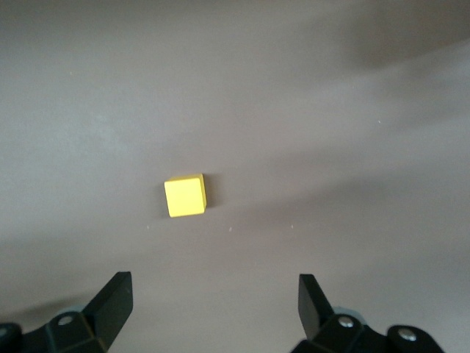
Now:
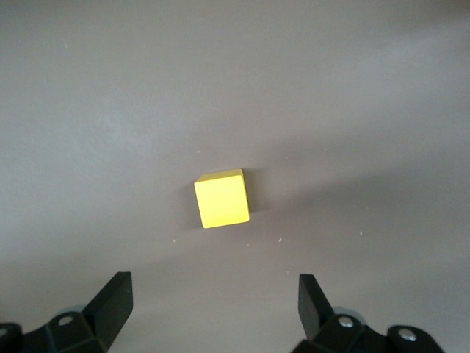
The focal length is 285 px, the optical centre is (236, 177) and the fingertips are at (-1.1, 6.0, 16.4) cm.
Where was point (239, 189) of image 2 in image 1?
[198, 188]
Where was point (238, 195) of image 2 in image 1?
[197, 193]
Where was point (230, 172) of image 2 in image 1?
[192, 175]
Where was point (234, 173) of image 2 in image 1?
[195, 177]
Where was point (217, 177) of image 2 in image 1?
[182, 179]
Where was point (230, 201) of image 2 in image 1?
[191, 197]
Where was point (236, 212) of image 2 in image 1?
[195, 206]
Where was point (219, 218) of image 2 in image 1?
[182, 210]
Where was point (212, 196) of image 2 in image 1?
[178, 194]
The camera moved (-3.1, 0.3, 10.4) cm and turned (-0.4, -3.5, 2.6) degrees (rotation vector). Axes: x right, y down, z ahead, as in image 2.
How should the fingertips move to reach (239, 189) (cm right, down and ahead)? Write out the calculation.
Same point in image 1: (198, 188)
Lens distortion: small
Without the rotation = (198, 188) rotated by (0.4, 3.5, -2.6) degrees = (216, 187)
Parallax in x = 216 - 239 = -23 px
Pixels from centre = 216 - 236 = -20 px
Depth = (focal length * move right - pixels from centre * move ahead) / parallax = (285 * (-3.1) - (-20) * 10.4) / (-23) = (-883.5 - (-208)) / (-23) = -675.5 / (-23) = 29.4 cm
Right of the camera = (x - centre x) * depth / focal length = (239 - 236) * 29.4 / 285 = 0.3 cm
Down from the camera = (y - centre y) * depth / focal length = (189 - 177) * 29.4 / 285 = 1.2 cm
Offset = (right, down, depth) - fingertips = (0.3, 1.2, 29.4) - (-1.1, 6.0, 16.4) = (1.4, -4.8, 13.0) cm
Would the fingertips close on that exact spot? no
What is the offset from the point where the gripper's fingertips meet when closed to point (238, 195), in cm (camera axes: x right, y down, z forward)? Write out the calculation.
Same point in image 1: (197, 193)
Lens distortion: small
Without the rotation = (197, 193) rotated by (0.4, 3.5, -2.6) degrees = (215, 192)
Parallax in x = 215 - 238 = -23 px
Pixels from centre = 215 - 236 = -21 px
Depth = (focal length * move right - pixels from centre * move ahead) / parallax = (285 * (-3.1) - (-21) * 10.4) / (-23) = (-883.5 - (-218.4)) / (-23) = -665.1 / (-23) = 28.9 cm
Right of the camera = (x - centre x) * depth / focal length = (238 - 236) * 28.9 / 285 = 0.2 cm
Down from the camera = (y - centre y) * depth / focal length = (195 - 177) * 28.9 / 285 = 1.8 cm
Offset = (right, down, depth) - fingertips = (0.2, 1.8, 28.9) - (-1.1, 6.0, 16.4) = (1.3, -4.2, 12.5) cm
Would the fingertips close on that exact spot? no
